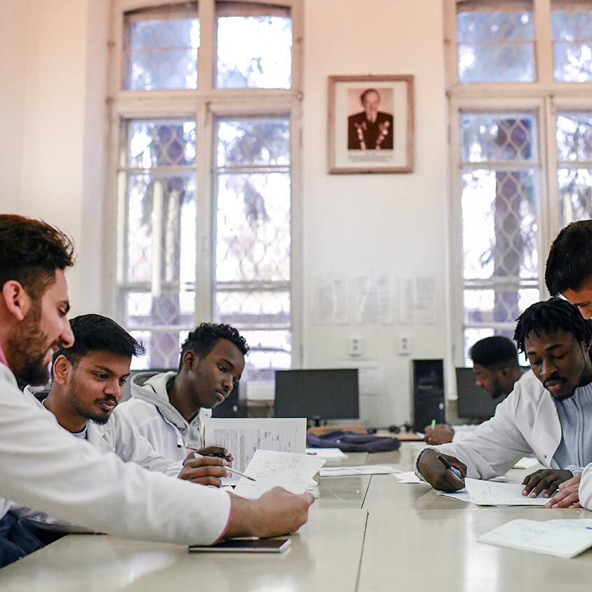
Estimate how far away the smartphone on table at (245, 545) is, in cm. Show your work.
Edges: (189, 545), (289, 545)
Physical size ≈ 17.7 cm
Size in pixels = 289 - 189 = 100 px
Focal length ≈ 710 px
Depth = focal length · physical size / size in pixels = 710 · 17.7 / 100 = 125.7 cm
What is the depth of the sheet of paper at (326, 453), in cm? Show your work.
Edges: (306, 453), (345, 453)
Physical size ≈ 17.1 cm
Size in pixels = 345 - 306 = 39 px
Depth = focal length · physical size / size in pixels = 710 · 17.1 / 39 = 311.3 cm
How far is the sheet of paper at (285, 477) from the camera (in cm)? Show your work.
Edges: (233, 491), (325, 461)
Physical size ≈ 24.2 cm
Size in pixels = √((325 - 233)² + (491 - 461)²) = 97 px
Depth = focal length · physical size / size in pixels = 710 · 24.2 / 97 = 177.1 cm
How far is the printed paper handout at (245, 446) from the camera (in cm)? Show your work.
Edges: (204, 443), (306, 443)
Physical size ≈ 31.9 cm
Size in pixels = 306 - 204 = 102 px
Depth = focal length · physical size / size in pixels = 710 · 31.9 / 102 = 222.0 cm
